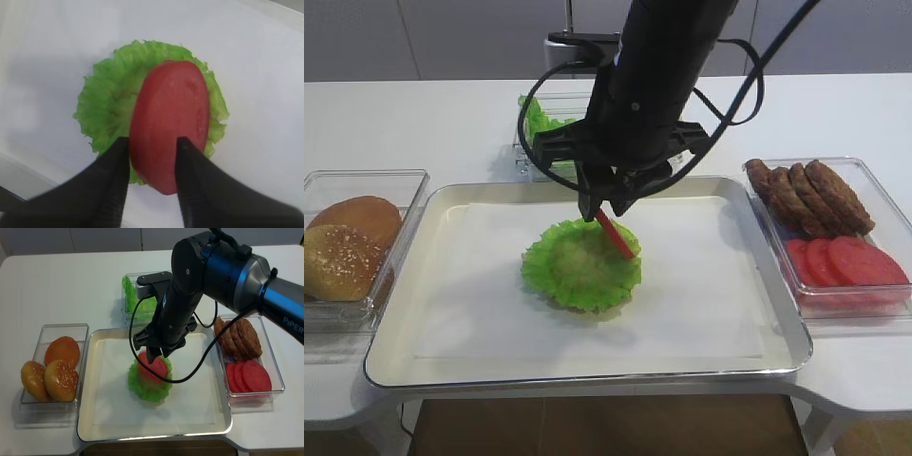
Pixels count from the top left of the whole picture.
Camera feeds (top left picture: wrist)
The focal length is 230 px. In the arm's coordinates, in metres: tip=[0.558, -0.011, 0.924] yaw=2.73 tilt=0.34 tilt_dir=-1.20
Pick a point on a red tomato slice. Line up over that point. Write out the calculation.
Red tomato slice: at (171, 123)
Going straight down, the gripper lands at: (152, 154)
Offset right in the picture ≈ 0.010 m
Offset up in the picture ≈ 0.017 m
Picture right, in the arm's axes = (cos(yaw), sin(yaw)) = (cos(2.73), sin(2.73)) = (-0.916, 0.400)
Picture up, in the arm's axes = (-sin(yaw), cos(yaw)) = (-0.400, -0.916)
Move = offset right * picture right + offset up * picture up = 0.010 * (-0.916, 0.400) + 0.017 * (-0.400, -0.916) = (-0.016, -0.012) m
New position = tip + move = (0.558, -0.011) + (-0.016, -0.012) = (0.542, -0.023) m
Distance to move = sqrt((-0.016)^2 + (-0.012)^2) = 0.02000 m
Lined up before moving (within 0.02 m)? 0.02000 >= 0.02, so no
